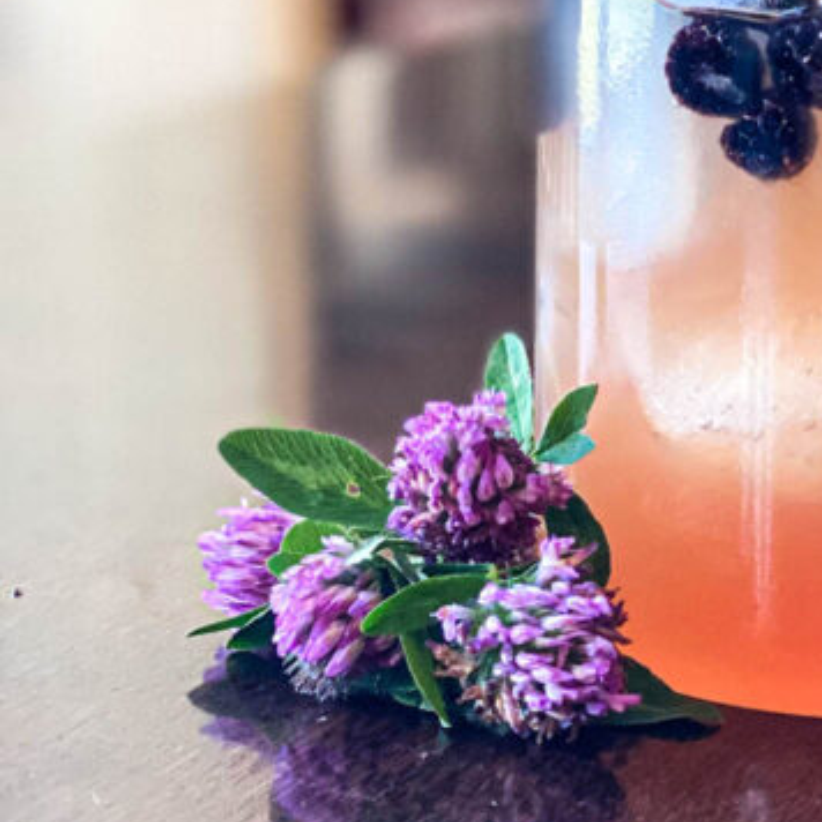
### How long is the flower bouquet on table from one end to the other? Roughly is fine.
6 centimetres

### I'd like the distance from the camera to the flower bouquet on table. Roughly is fine.
46 centimetres

